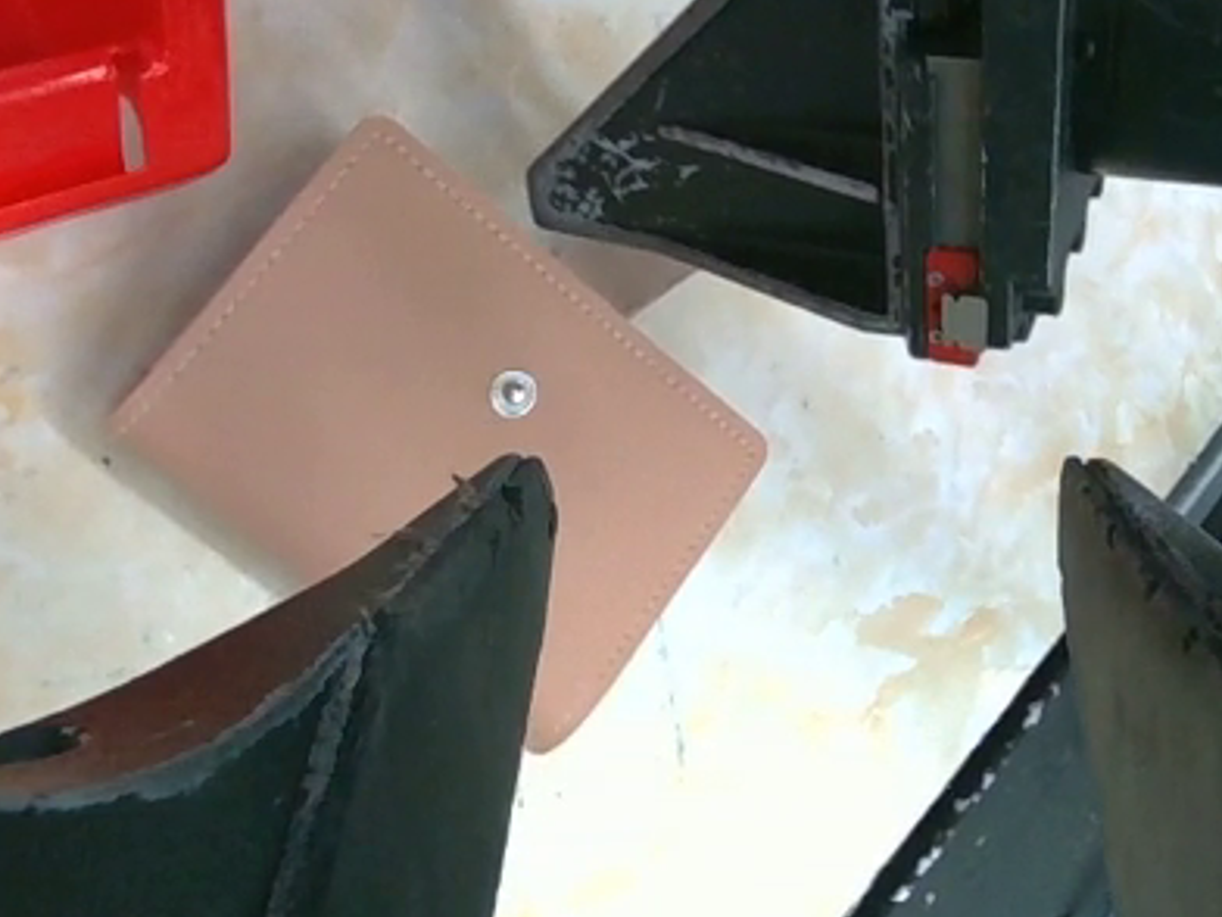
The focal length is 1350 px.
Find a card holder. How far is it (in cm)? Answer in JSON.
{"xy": [397, 354], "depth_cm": 25.2}
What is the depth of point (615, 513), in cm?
27.2
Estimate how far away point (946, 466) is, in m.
0.363
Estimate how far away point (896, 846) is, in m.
0.337
